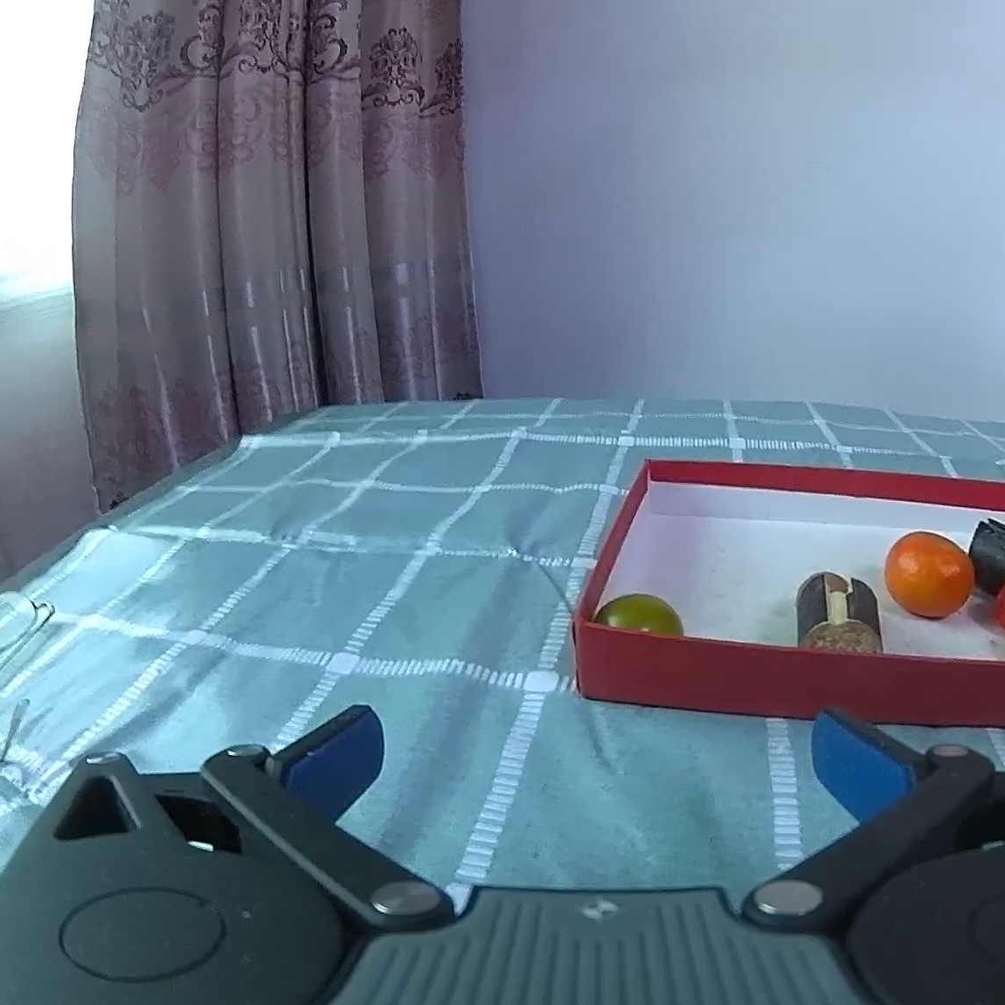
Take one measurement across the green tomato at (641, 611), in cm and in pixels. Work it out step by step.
Actual size ~ 2.9 cm
Opposite edges: (602, 606), (679, 617)
Apparent size = sqrt((679 - 602)**2 + (617 - 606)**2) = 78 px
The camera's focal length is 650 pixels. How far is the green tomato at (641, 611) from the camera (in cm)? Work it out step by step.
Depth = focal length * actual size / apparent size = 650 * 2.9 / 78 = 24.2 cm
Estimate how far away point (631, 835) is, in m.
0.182
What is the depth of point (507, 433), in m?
0.541
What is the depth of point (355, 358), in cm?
100.7
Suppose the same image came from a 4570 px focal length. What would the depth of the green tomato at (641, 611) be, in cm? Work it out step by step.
Depth = focal length * actual size / apparent size = 4570 * 2.9 / 78 = 169.9 cm
